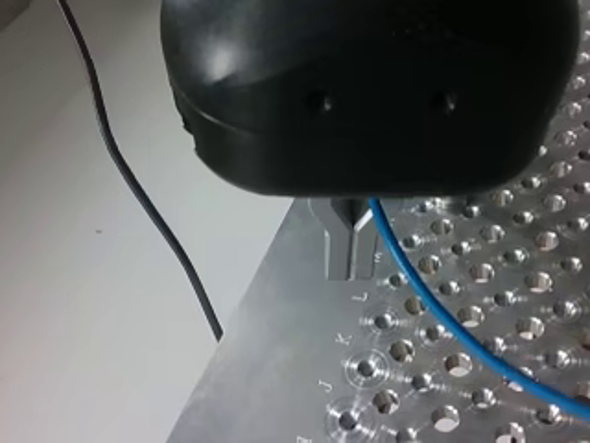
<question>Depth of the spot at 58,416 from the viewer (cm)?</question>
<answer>I'd say 102.6 centimeters.</answer>
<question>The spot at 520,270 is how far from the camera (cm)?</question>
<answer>The spot at 520,270 sits about 20.9 centimeters away.</answer>
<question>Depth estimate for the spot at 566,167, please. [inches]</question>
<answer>Its depth is about 9.3 inches.</answer>
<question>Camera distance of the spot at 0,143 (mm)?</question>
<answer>1743 millimeters from the camera.</answer>
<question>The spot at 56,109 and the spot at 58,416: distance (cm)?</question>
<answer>Straight line: 108.7 centimeters.</answer>
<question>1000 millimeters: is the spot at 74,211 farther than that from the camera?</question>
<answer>Yes.</answer>
